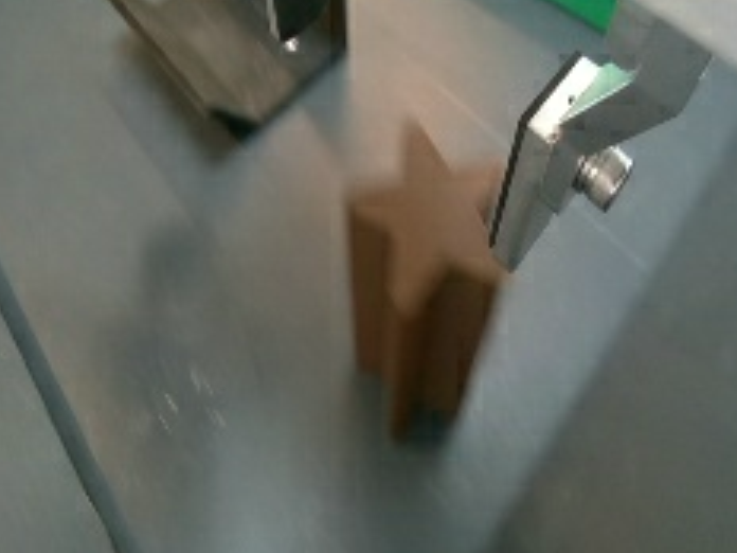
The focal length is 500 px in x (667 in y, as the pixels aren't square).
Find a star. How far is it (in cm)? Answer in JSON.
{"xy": [427, 278], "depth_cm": 14.6}
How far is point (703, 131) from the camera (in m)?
0.302
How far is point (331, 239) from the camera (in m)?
0.270
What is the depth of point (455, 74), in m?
0.325
